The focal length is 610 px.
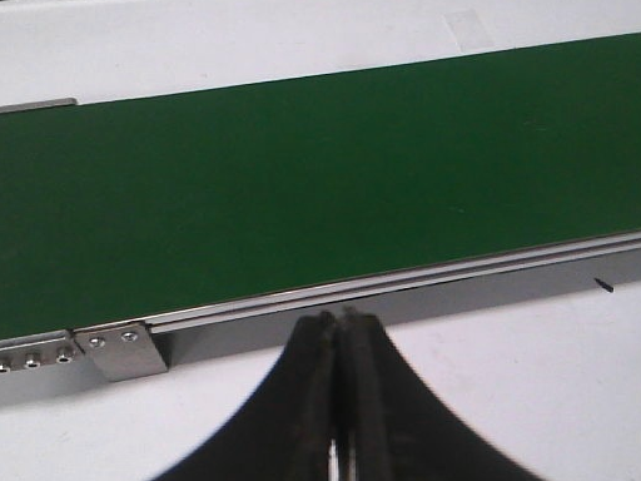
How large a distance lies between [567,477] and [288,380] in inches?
11.89

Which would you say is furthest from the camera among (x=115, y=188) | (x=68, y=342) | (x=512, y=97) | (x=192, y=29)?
(x=192, y=29)

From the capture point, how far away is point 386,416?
0.266ft

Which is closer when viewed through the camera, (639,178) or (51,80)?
(639,178)

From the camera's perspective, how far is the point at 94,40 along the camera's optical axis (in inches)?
20.11

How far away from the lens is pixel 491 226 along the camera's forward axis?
1.107ft

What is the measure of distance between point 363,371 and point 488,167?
28.6 centimetres

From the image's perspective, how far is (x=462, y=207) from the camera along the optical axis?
34.4 centimetres

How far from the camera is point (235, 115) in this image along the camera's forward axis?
0.378 metres

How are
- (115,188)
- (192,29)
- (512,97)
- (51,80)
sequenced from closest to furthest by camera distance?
(115,188)
(512,97)
(51,80)
(192,29)

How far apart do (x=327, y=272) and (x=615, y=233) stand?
16.1 centimetres

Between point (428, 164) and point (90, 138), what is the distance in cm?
20.1

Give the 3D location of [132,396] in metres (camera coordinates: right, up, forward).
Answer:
(-0.108, -0.089, 0.360)

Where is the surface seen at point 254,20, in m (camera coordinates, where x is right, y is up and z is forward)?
(-0.057, 0.190, 0.527)

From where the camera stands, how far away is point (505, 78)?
1.300ft

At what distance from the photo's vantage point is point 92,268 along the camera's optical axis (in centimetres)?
32.3

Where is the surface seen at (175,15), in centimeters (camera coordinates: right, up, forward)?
(-12.5, 19.4, 52.8)

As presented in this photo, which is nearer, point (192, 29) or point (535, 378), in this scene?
point (535, 378)

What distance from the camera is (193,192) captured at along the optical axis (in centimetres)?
34.9

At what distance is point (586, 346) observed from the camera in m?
0.377

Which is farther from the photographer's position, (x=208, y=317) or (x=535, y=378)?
(x=535, y=378)

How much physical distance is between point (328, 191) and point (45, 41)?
31.1 centimetres
